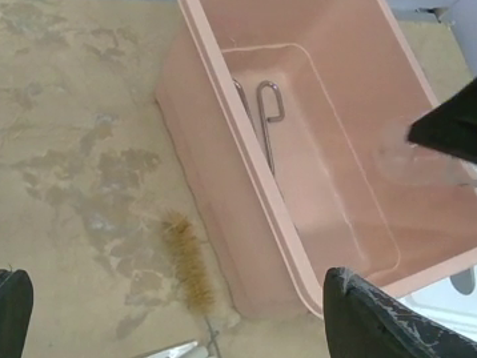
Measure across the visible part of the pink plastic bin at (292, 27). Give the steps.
True span ≈ 23.5 cm
Opposite edges: (185, 176), (425, 83)
Apparent span = √((425 − 185)² + (176 − 83)²) = 257 px
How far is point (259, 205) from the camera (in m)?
0.427
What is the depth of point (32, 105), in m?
0.506
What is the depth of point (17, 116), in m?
0.497
